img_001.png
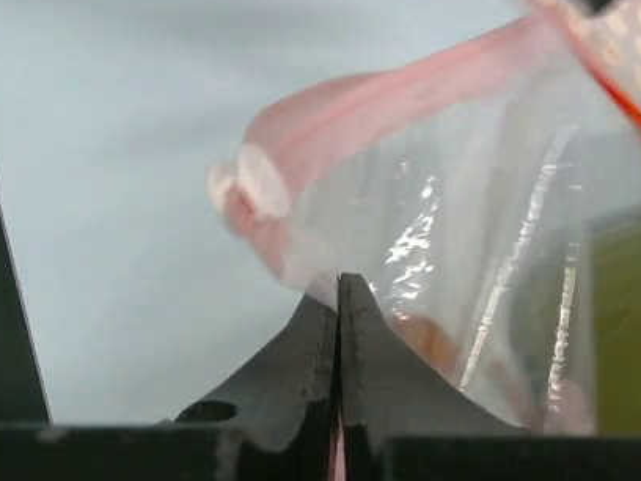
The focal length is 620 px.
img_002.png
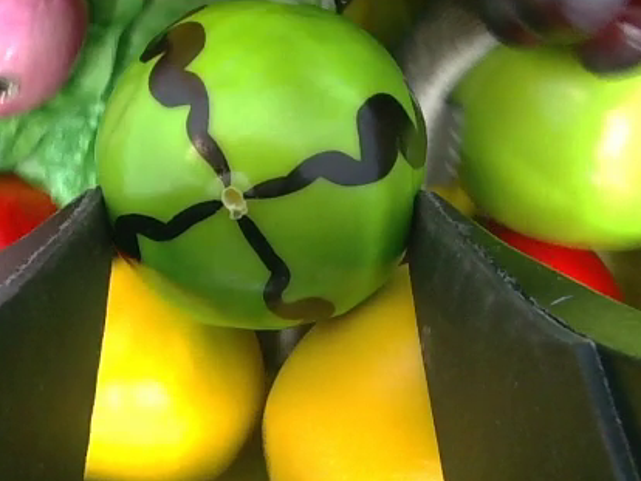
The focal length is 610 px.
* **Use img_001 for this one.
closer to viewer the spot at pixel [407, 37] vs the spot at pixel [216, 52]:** The spot at pixel [216, 52].
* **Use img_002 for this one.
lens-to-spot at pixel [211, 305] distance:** 13 cm.
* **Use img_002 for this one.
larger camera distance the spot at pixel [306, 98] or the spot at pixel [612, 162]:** The spot at pixel [612, 162].
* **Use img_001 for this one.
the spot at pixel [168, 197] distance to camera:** 35 cm.
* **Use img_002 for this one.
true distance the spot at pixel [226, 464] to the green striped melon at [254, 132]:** 12 cm.
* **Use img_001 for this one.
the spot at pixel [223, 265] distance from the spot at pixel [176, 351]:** 6 cm.
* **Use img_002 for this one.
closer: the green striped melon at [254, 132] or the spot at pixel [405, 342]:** The green striped melon at [254, 132].
